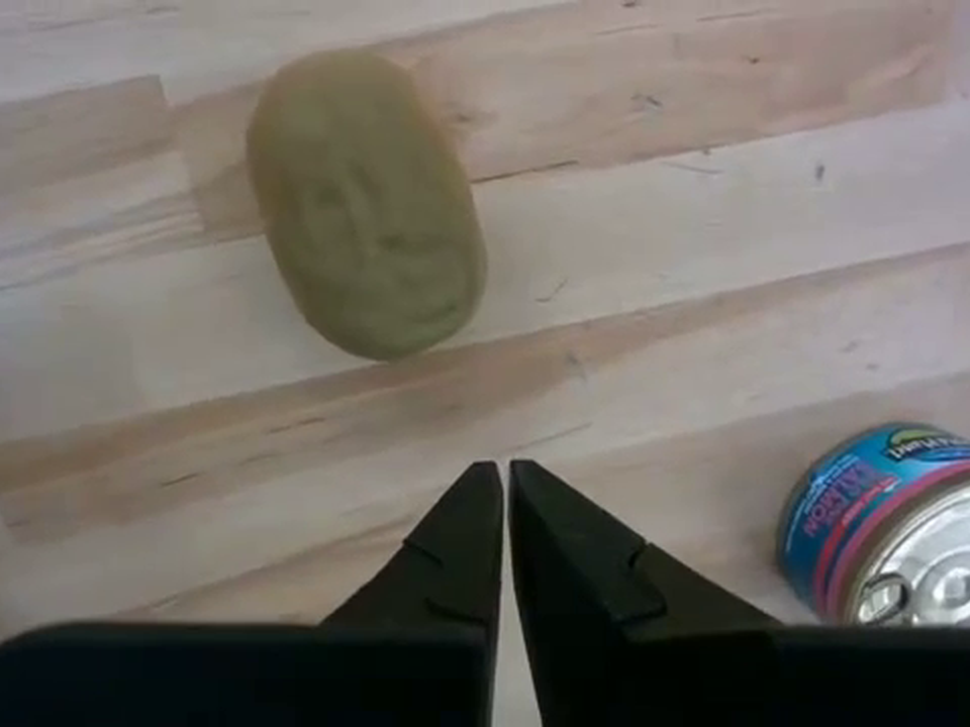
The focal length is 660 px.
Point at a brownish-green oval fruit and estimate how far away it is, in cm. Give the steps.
Location: (366, 202)
Opposite edges: (267, 240), (462, 167)
Size in the image = √((462 - 267)² + (240 - 167)²) = 208 px
Actual size ≈ 4.6 cm
Depth = focal length · actual size / size in the image = 660 · 4.6 / 208 = 14.6 cm
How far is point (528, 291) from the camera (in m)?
0.193
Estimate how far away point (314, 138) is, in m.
0.131
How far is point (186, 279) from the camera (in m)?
0.180
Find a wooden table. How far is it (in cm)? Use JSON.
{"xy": [706, 182], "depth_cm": 18.8}
